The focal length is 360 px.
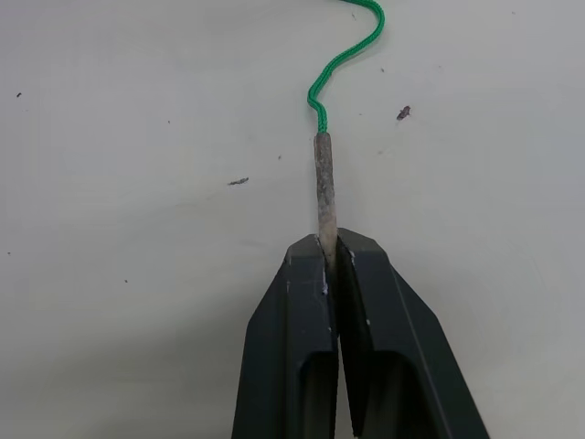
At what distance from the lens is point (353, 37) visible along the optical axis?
0.432 ft

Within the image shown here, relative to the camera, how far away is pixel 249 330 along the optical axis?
0.068 metres

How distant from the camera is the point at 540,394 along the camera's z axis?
0.089 m

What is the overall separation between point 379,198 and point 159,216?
0.065 m

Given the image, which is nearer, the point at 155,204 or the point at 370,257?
the point at 370,257

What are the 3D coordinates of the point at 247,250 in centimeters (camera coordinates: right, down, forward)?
(-1.3, 1.0, 10.3)

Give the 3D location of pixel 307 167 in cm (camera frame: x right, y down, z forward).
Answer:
(0.5, -1.5, 11.1)

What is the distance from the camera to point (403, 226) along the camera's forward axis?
104 mm

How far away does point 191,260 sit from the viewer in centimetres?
10.2

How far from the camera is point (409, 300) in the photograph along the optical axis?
69 millimetres

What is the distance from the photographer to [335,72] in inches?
4.82

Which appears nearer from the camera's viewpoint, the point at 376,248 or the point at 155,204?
the point at 376,248

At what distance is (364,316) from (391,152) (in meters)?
0.065

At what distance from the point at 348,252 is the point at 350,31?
0.308ft

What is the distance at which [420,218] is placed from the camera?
0.346ft

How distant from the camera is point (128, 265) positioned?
0.330 ft

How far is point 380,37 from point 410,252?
0.270 feet

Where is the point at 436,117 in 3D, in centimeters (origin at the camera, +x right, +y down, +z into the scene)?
(4.9, -3.4, 12.1)

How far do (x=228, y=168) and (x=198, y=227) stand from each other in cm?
2.0

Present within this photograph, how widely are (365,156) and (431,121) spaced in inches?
1.16
